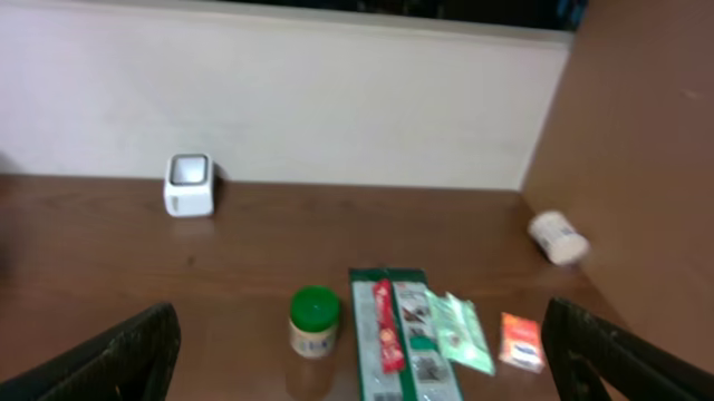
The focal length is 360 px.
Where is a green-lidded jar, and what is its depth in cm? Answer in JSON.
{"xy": [316, 301], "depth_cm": 49.6}
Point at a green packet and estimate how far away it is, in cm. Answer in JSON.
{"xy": [460, 333], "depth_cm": 53.8}
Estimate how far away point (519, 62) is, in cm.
76.3
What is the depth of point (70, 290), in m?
0.571
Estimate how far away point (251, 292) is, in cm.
60.3
